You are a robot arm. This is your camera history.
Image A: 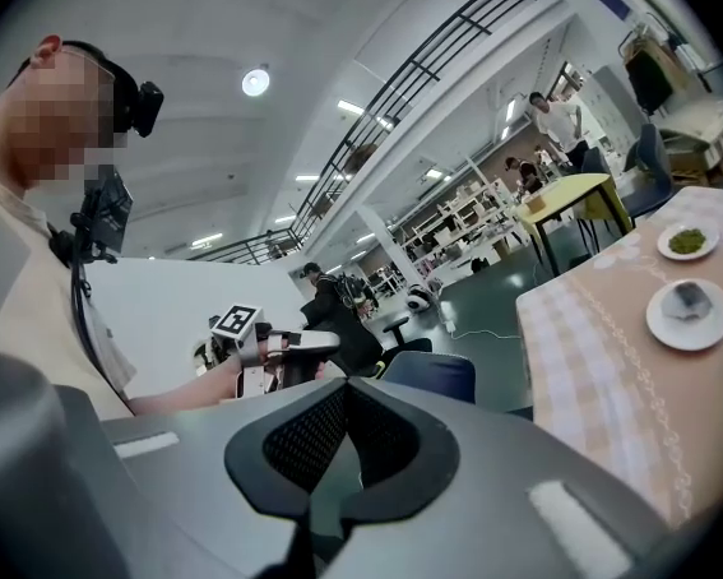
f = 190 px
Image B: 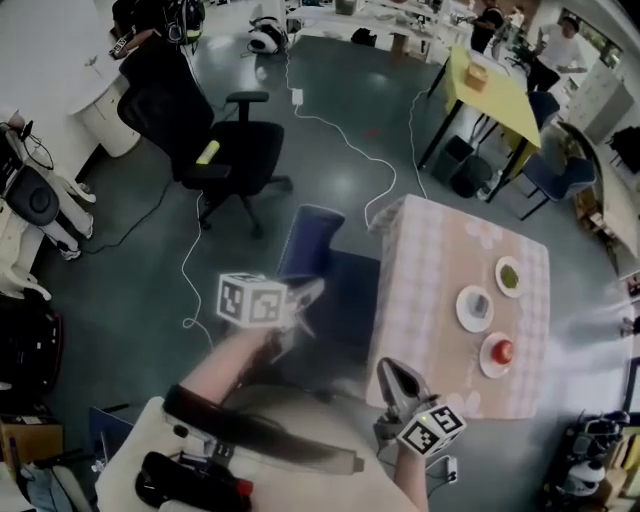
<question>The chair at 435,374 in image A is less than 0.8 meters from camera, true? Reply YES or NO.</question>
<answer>YES.</answer>
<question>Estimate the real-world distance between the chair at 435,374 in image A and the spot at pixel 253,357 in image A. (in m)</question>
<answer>0.52 meters.</answer>
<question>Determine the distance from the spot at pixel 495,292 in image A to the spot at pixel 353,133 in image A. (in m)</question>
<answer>4.05 meters.</answer>
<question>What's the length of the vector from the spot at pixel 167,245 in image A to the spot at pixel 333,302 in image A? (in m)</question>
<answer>6.95 meters.</answer>
